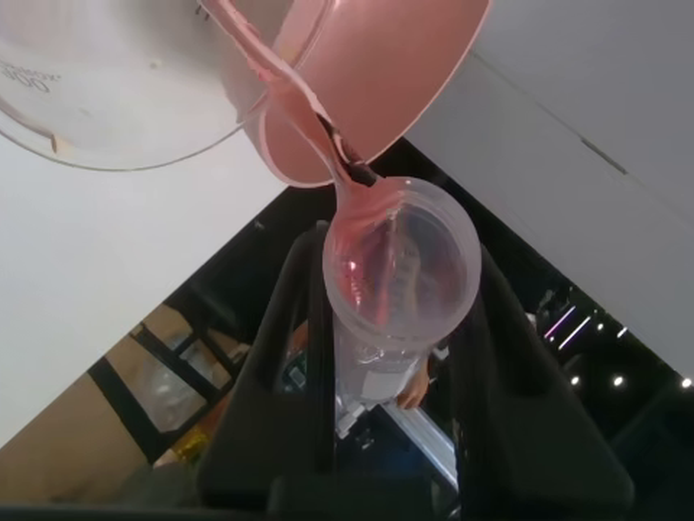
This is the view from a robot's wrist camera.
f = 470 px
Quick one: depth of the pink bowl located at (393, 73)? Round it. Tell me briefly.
27cm from the camera.
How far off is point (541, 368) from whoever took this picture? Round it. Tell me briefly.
Approximately 8cm.
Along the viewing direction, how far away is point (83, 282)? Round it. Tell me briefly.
Looks like 29cm.
